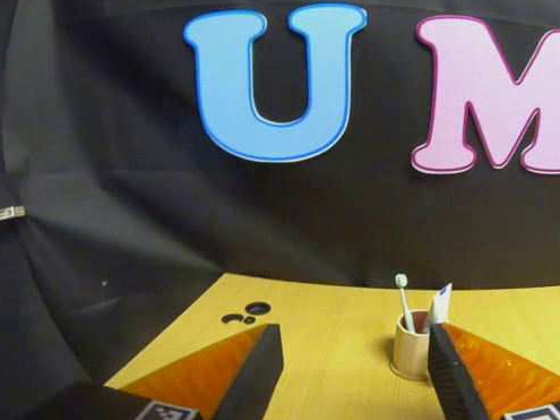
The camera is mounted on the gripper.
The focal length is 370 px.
Between the spot at (356, 280) and the spot at (207, 335), the one that lies farther from the camera is the spot at (356, 280).
Between the spot at (179, 397) and the spot at (505, 154), the one that lies farther from the camera is the spot at (505, 154).
Between the spot at (187, 391) and the spot at (489, 41), the one that lies farther from the camera is the spot at (489, 41).
